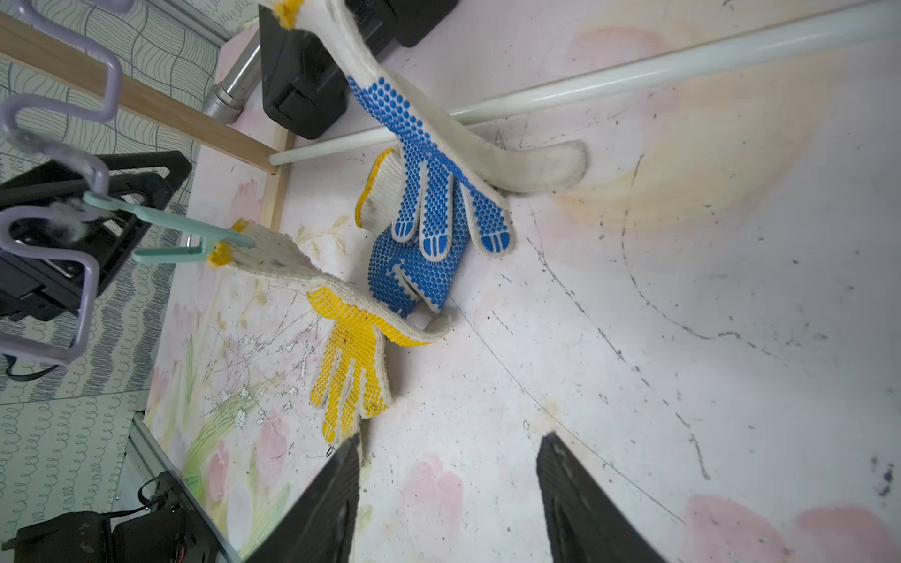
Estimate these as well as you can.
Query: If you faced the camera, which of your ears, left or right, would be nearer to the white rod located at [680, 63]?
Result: left
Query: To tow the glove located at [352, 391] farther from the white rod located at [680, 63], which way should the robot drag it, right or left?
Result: left
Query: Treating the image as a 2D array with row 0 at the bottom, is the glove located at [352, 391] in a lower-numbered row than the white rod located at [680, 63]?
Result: yes
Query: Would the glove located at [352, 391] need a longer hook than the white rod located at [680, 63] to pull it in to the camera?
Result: yes
